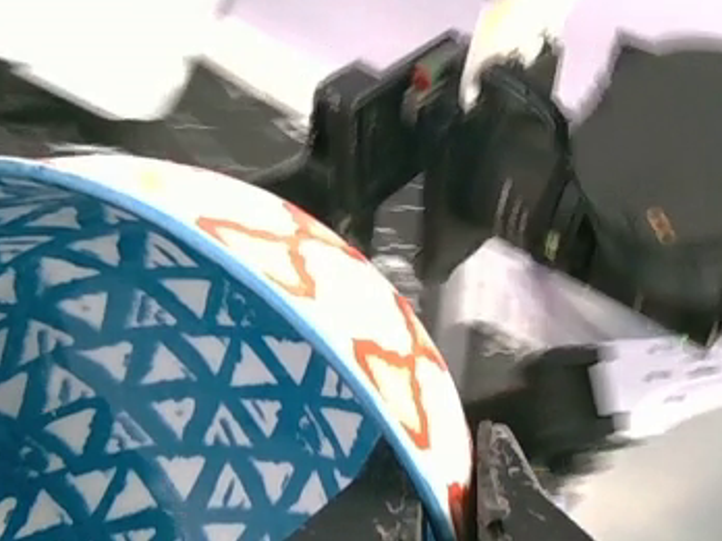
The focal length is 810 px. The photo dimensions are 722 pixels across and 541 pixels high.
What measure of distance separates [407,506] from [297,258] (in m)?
0.036

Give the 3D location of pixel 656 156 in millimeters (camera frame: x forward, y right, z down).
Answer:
(201, 75, -29)

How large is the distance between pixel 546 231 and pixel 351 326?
0.187 m

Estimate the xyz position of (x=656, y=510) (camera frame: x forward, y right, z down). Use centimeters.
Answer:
(75.1, 28.9, 23.6)

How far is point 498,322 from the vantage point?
2.274ft

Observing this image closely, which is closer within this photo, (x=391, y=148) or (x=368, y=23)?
(x=391, y=148)

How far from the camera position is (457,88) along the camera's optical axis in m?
0.271

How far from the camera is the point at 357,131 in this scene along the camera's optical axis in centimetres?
26.0

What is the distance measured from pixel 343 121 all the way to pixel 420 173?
50 millimetres

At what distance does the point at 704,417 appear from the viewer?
0.866 m

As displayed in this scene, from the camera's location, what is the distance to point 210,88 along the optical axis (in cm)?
63.3

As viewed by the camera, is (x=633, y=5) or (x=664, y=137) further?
(x=633, y=5)

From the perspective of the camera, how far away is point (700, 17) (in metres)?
0.662

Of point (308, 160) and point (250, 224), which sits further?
point (308, 160)

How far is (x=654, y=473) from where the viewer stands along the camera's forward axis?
0.772 m

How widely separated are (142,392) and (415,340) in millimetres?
82

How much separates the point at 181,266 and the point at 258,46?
22.82 inches

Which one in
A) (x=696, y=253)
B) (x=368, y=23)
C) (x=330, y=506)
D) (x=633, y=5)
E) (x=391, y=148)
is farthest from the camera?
(x=368, y=23)

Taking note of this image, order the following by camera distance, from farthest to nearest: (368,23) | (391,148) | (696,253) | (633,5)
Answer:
1. (368,23)
2. (633,5)
3. (391,148)
4. (696,253)

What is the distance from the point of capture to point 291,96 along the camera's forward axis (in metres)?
0.703

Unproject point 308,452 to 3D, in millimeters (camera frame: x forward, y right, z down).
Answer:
(167, -11, 37)

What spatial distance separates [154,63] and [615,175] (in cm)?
40.0

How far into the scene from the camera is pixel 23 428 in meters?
0.174
